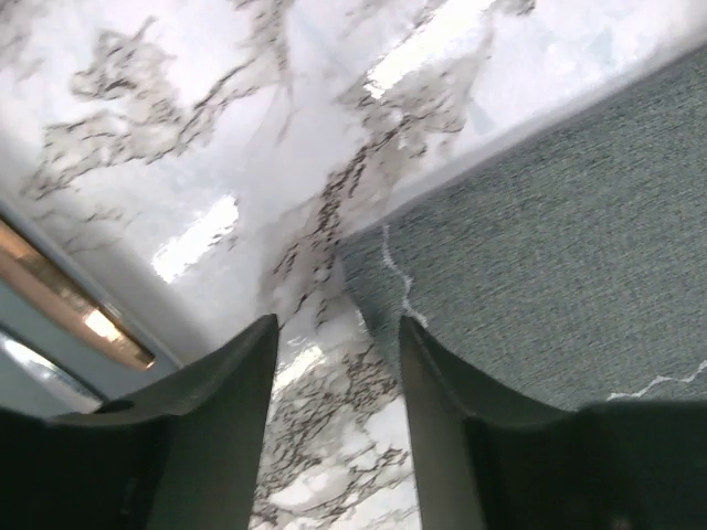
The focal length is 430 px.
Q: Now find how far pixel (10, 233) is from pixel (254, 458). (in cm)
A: 11.8
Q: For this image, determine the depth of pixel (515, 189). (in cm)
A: 16.9
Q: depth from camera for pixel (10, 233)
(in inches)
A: 5.8
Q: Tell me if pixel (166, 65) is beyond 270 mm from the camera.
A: no
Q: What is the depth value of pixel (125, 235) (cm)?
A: 16.0
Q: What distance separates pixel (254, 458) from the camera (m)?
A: 0.113
